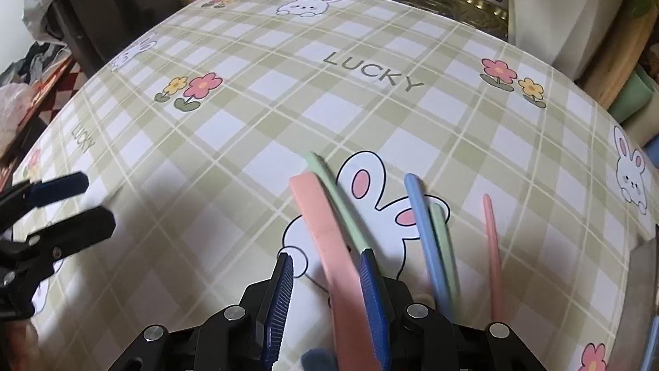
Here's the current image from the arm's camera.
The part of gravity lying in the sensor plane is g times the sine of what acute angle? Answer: 30°
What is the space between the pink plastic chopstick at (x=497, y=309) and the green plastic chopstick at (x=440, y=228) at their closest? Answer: 2 cm
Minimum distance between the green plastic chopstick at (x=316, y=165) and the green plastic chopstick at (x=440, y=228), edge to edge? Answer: 4 cm
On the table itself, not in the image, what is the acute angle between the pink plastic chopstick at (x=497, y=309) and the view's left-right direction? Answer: 85°
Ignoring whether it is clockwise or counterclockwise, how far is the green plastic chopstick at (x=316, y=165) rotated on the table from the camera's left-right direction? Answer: 64°
